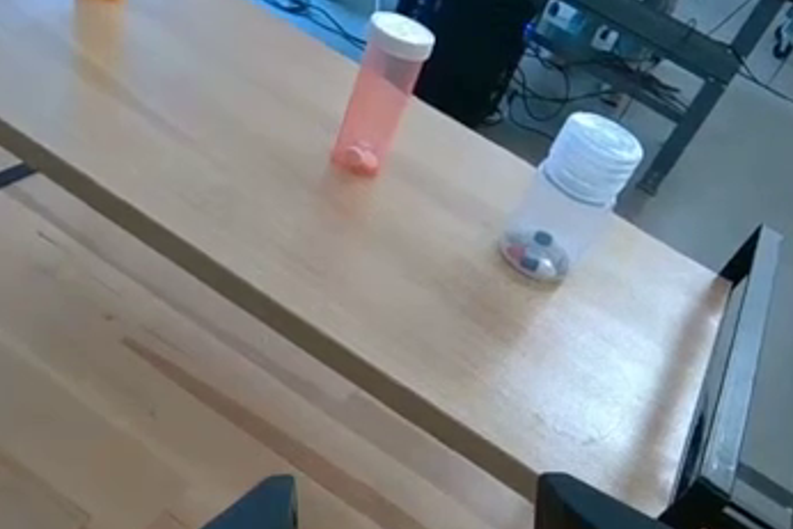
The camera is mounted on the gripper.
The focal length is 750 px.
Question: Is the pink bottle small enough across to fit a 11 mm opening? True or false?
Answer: false

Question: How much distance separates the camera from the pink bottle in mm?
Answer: 282

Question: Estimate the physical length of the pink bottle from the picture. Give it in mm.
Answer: 63

